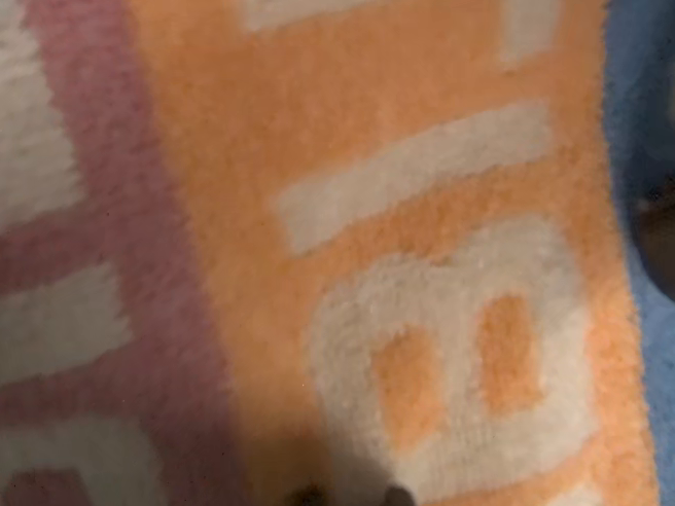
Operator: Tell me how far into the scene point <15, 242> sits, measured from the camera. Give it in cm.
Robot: 7.4 cm.
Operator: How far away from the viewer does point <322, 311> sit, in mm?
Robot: 89 mm.
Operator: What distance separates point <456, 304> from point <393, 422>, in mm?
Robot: 16 mm.
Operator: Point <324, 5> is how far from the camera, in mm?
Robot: 76 mm.
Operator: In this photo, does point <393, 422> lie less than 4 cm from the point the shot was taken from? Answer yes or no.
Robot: No.
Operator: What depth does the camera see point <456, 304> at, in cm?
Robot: 9.5 cm.
